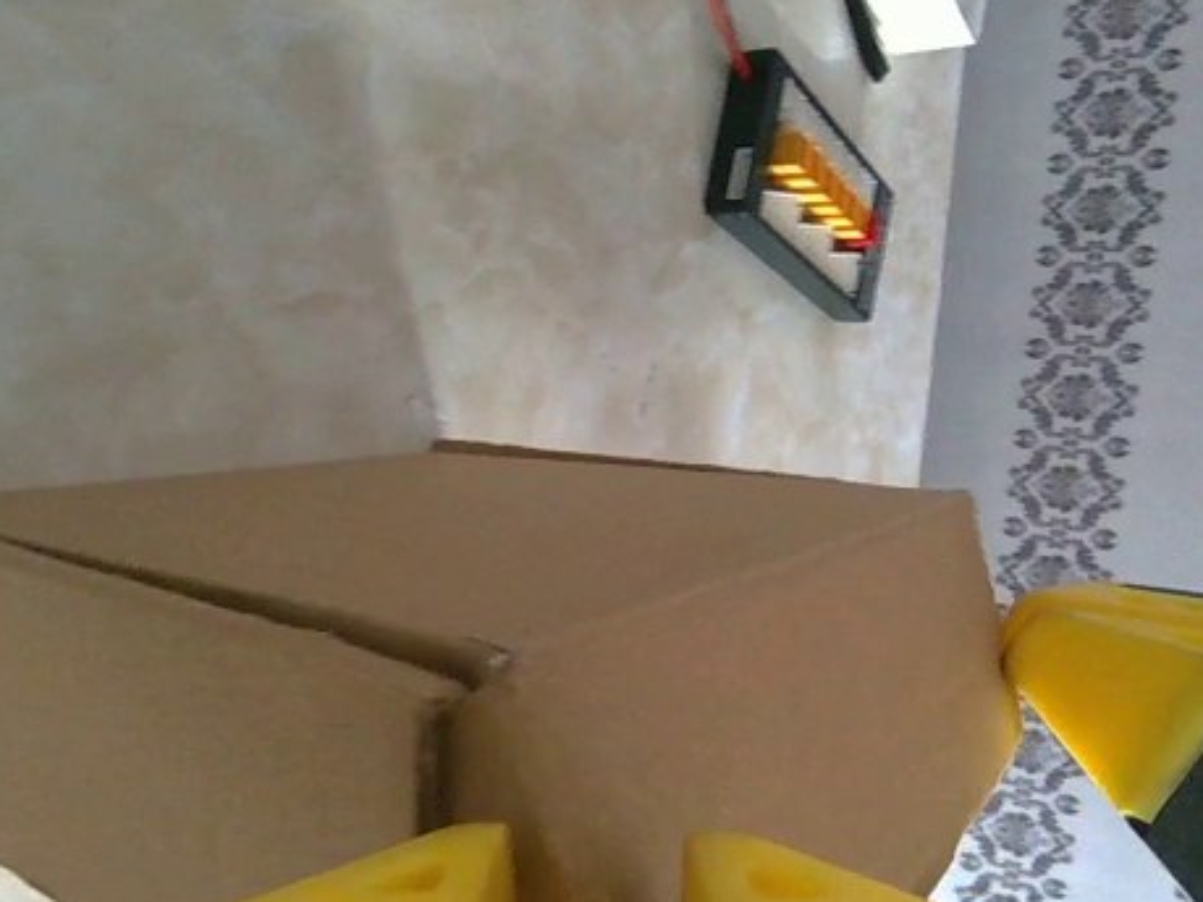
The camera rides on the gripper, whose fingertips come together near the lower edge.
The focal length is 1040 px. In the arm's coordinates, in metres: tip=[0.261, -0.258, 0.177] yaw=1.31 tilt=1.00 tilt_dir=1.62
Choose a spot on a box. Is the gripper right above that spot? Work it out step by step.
Box: pixel (190, 690)
Spot straight below the gripper: (216, 733)
Gap right in the image ~ -0.004 m
Gap up in the image ~ 0.007 m
Image right, in the arm's axes = (cos(yaw), sin(yaw)) = (cos(1.31), sin(1.31)) = (0.258, 0.966)
Image up, in the arm's axes = (-sin(yaw), cos(yaw)) = (-0.966, 0.258)
Move = gap right * image right + gap up * image up = -0.004 * (0.258, 0.966) + 0.007 * (-0.966, 0.258) = (-0.008, -0.002) m
New position = tip + move = (0.261, -0.258) + (-0.008, -0.002) = (0.253, -0.260) m
Distance to move = sqrt((-0.008)**2 + (-0.002)**2) = 0.008 m
Lined up (within 0.02 m)? 0.008 < 0.02, so yes
